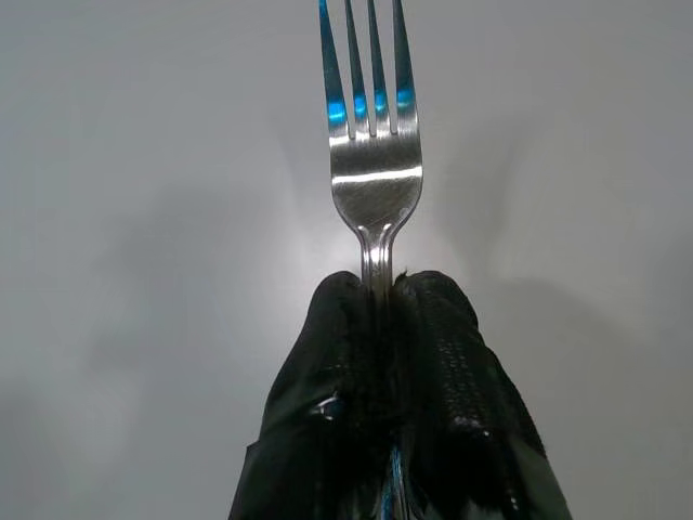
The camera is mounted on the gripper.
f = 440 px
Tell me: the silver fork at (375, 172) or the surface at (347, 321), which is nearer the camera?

surface at (347, 321)

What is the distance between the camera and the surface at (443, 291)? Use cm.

8.1

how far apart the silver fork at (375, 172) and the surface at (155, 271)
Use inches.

4.1

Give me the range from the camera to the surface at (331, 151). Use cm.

10.5

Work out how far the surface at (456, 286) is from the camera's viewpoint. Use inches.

3.6

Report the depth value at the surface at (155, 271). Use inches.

6.6

